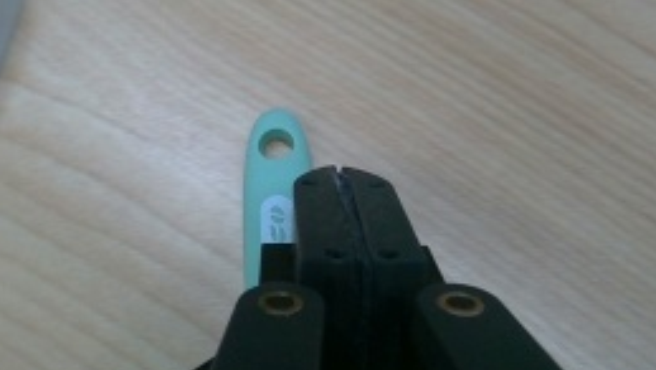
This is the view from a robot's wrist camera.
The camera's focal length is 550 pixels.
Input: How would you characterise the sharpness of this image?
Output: Somewhat soft and slightly blurry.
Input: What's the depth to the surface at (219, 236)? Use centimetres. Answer in JSON.
Output: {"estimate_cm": 11.9}
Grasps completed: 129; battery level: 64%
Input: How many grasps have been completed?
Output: 129 grasps
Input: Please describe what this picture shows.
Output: A black two-fingered gripper is positioned over a light wood-grain surface, partly covering a mint-green handle that has a hole near its end and a pale label.
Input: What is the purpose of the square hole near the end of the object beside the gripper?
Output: The hole near the end of that object is rounded, not square.
